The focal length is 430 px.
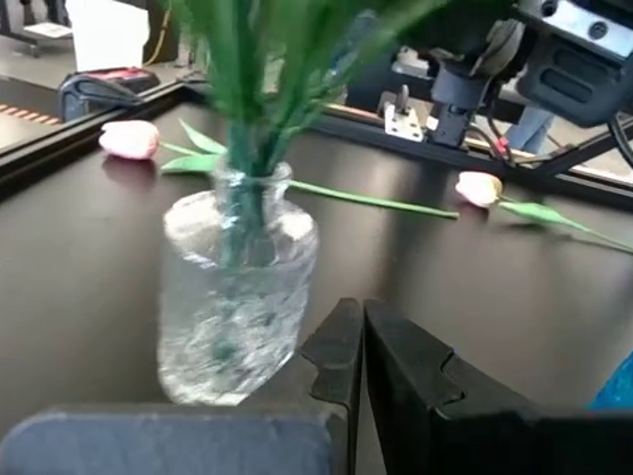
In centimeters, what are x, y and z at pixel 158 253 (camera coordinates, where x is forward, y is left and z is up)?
(28.1, 10.3, -1.1)

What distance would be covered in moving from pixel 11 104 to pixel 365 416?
119.48 inches

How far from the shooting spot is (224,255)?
135mm

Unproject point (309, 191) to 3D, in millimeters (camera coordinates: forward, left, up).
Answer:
(409, 7, 43)

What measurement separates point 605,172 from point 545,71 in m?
0.58

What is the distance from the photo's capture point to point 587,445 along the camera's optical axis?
0.04m

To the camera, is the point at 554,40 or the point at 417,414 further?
the point at 554,40

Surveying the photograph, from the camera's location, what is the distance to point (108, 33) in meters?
2.52

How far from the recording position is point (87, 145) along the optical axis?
0.39m

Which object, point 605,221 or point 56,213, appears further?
point 605,221

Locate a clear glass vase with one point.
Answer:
[234, 297]

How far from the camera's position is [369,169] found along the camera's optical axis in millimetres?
490

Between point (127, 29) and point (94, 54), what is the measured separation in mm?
264

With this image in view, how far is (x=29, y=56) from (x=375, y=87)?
3418mm

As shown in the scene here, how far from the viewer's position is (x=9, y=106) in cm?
247.7

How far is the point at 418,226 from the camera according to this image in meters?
0.39

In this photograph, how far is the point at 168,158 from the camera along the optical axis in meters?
0.40

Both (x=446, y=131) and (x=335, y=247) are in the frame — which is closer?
(x=335, y=247)
